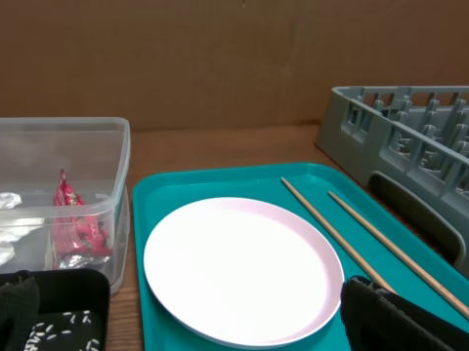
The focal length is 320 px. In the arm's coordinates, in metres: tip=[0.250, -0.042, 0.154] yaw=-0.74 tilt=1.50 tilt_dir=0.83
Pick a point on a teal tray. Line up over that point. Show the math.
Teal tray: pixel (167, 190)
Spot straight below the gripper: below the image
Offset right in the image ≈ -0.025 m
Offset up in the image ≈ 0.296 m
Image right, in the arm's axes = (cos(yaw), sin(yaw)) = (cos(-0.74), sin(-0.74)) = (0.738, -0.674)
Image up, in the arm's axes = (-sin(yaw), cos(yaw)) = (0.674, 0.738)
Move = offset right × image right + offset up × image up = -0.025 × (0.738, -0.674) + 0.296 × (0.674, 0.738) = (0.181, 0.235) m
Goal = tip + move = (0.250, -0.042) + (0.181, 0.235) = (0.431, 0.193) m
Length of the move = √(0.181² + 0.235²) = 0.297 m
Lined up to begin with (within 0.02 m)? 0.297 ≥ 0.02, so no
